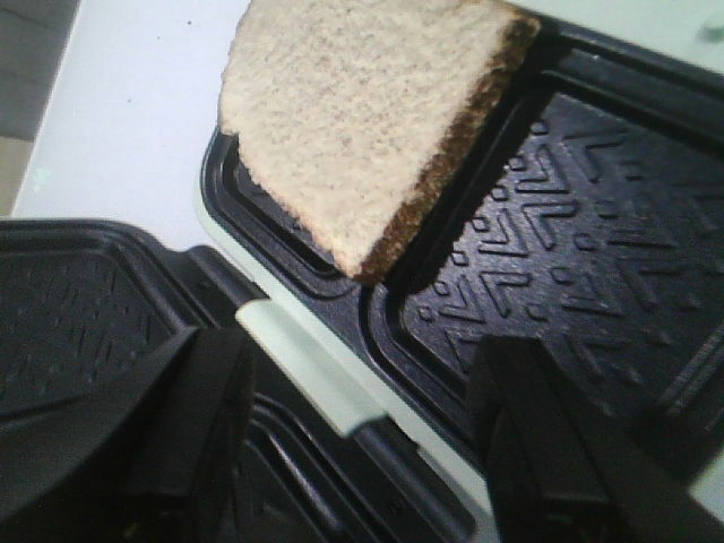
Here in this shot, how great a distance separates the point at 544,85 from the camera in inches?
7.37

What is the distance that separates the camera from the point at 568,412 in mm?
89

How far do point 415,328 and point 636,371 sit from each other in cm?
7.6

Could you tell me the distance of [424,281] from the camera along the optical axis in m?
0.211

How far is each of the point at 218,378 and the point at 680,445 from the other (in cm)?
13.0

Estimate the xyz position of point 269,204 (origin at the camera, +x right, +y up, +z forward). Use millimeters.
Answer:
(-45, 20, 268)

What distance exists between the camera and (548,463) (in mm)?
78

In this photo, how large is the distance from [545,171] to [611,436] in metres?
0.120

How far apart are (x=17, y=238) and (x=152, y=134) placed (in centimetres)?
18.2

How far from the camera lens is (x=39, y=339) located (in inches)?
9.42

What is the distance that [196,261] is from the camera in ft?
0.915

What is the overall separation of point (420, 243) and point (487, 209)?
30mm

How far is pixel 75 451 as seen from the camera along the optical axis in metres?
0.071

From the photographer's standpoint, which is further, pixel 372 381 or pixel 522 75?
pixel 372 381

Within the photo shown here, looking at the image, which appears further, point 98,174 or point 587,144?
point 98,174

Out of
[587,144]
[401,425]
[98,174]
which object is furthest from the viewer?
[98,174]

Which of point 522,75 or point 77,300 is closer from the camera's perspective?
point 522,75

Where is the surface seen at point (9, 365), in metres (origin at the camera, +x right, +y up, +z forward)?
(-0.144, -0.049, 0.227)

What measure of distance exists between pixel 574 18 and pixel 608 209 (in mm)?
63

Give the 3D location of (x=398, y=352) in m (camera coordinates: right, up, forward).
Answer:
(0.014, -0.041, 0.213)

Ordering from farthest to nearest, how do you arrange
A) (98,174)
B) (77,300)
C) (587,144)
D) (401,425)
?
1. (98,174)
2. (77,300)
3. (401,425)
4. (587,144)

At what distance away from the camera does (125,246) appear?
28.7 cm

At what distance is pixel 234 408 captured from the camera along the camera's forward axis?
10.1 cm
